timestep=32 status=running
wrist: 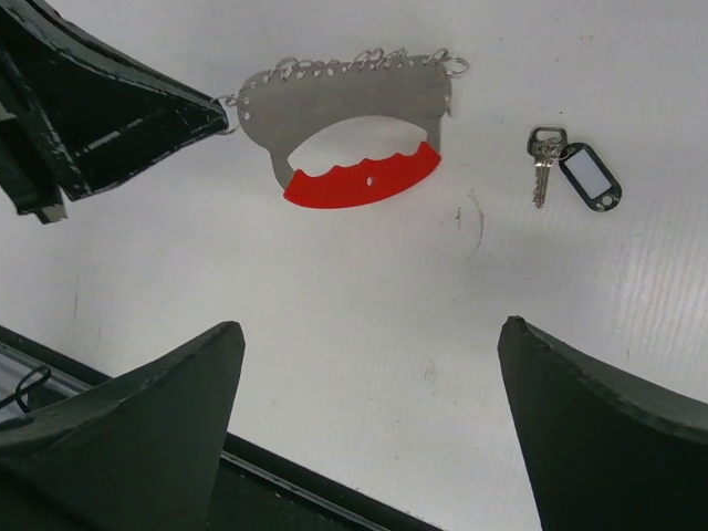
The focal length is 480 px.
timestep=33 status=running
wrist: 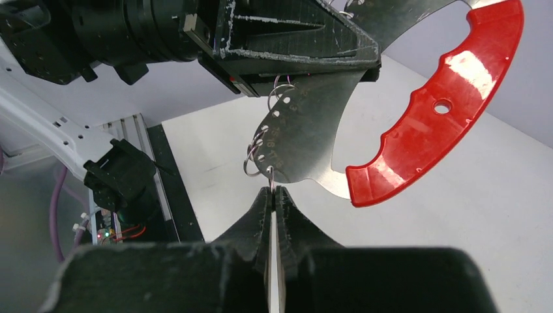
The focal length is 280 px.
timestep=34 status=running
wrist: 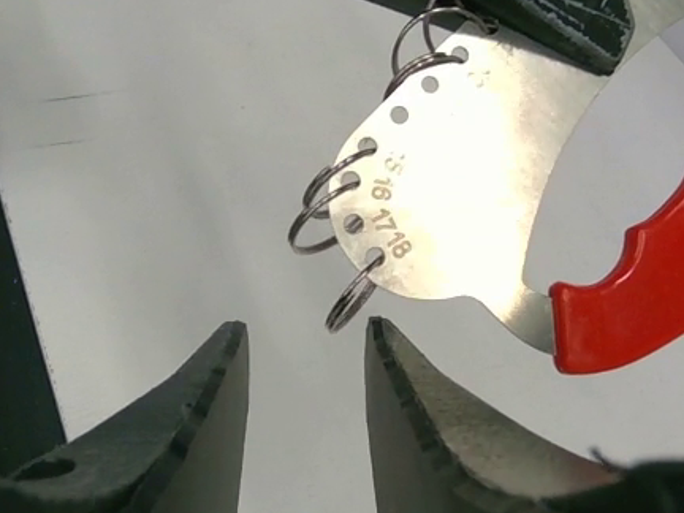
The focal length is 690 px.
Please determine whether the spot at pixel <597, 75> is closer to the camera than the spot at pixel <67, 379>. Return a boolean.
True
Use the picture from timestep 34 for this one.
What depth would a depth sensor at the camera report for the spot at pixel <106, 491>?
64mm
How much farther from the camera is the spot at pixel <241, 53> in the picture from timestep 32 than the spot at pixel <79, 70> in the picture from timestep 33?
188mm
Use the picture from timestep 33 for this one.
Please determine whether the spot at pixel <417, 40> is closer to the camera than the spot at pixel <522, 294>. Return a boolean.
False
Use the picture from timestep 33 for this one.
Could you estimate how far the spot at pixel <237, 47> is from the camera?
150mm
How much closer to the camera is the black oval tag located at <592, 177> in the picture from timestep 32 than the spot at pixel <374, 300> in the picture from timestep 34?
173mm
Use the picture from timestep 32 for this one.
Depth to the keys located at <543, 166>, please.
309mm
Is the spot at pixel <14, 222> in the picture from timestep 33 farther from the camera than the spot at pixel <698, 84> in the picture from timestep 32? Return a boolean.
True
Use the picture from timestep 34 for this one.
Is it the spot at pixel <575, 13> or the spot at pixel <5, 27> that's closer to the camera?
The spot at pixel <575, 13>
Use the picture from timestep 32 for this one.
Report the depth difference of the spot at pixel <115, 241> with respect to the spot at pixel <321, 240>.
103mm
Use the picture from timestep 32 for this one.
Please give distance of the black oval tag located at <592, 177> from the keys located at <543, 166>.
31mm
